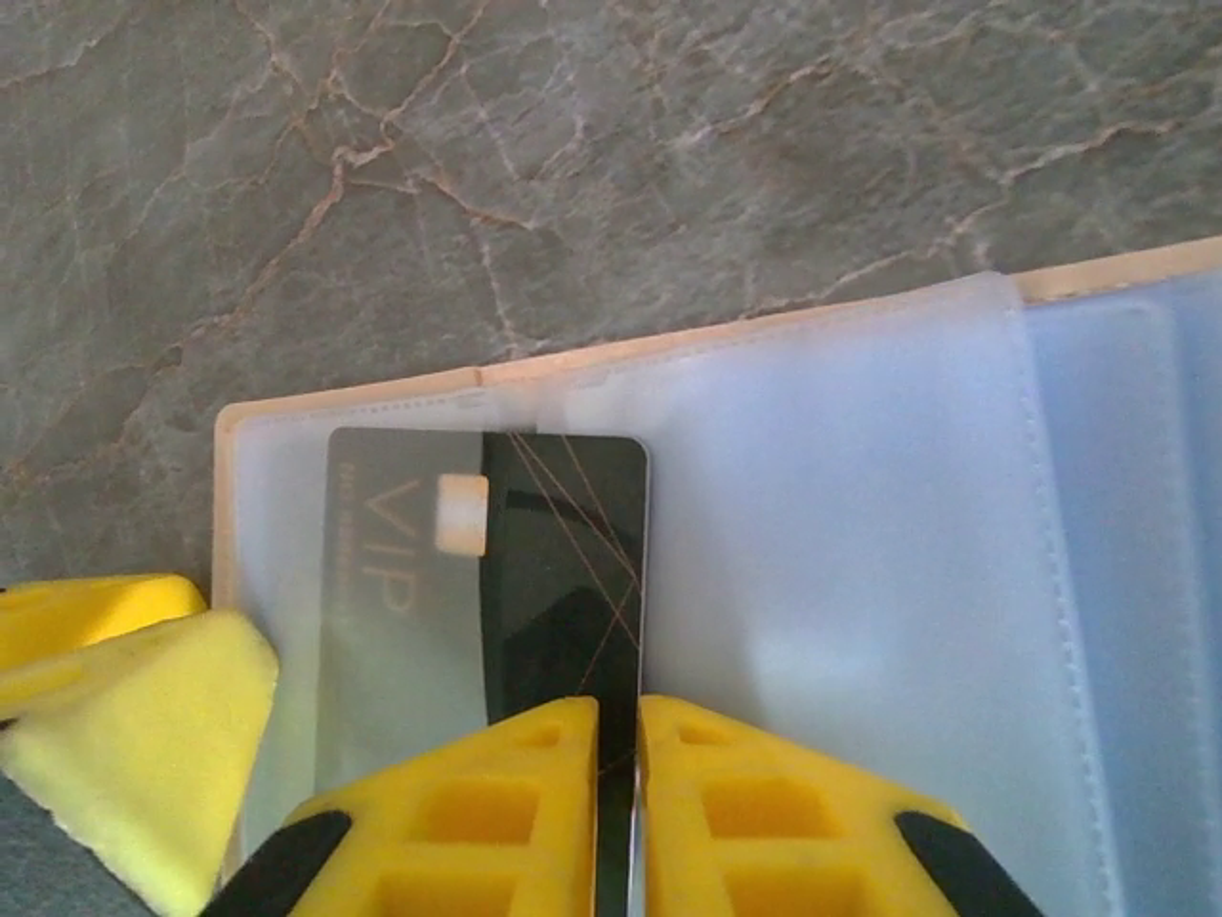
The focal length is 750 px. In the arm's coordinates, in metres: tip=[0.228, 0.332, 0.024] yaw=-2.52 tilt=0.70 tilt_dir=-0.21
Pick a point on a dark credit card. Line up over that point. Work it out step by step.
Dark credit card: at (554, 554)
Going straight down, the gripper lands at: (630, 727)
Gap right in the picture ≈ -0.011 m
Gap up in the picture ≈ 0.022 m
Picture right, in the arm's axes = (cos(yaw), sin(yaw)) = (cos(-2.52), sin(-2.52)) = (-0.813, -0.582)
Picture up, in the arm's axes = (-sin(yaw), cos(yaw)) = (0.582, -0.813)
Move = gap right * picture right + gap up * picture up = -0.011 * (-0.813, -0.582) + 0.022 * (0.582, -0.813) = (0.022, -0.011) m
New position = tip + move = (0.228, 0.332) + (0.022, -0.011) = (0.250, 0.321) m
Distance to move = sqrt(0.022^2 + (-0.011)^2) = 0.025 m
Lined up already (within 0.02 m)? 0.025 >= 0.02, so no
